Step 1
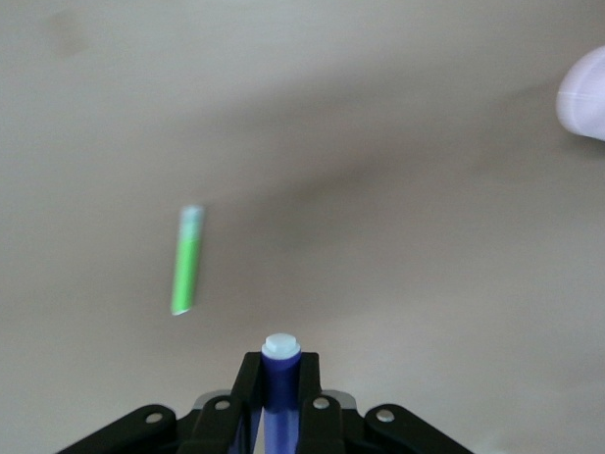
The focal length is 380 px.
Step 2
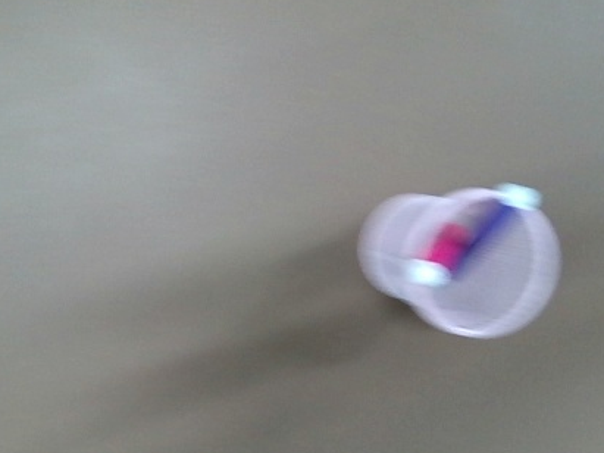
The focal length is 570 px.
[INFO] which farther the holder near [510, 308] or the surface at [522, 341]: surface at [522, 341]
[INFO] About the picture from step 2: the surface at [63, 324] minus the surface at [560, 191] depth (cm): -6.6
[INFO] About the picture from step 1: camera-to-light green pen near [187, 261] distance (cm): 40.8
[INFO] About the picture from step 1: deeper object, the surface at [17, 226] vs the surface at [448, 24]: surface at [17, 226]
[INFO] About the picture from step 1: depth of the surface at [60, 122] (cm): 34.2
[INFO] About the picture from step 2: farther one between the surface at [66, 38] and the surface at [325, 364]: surface at [325, 364]
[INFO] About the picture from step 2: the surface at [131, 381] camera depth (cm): 40.8
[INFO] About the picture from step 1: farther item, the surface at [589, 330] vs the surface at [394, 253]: surface at [589, 330]
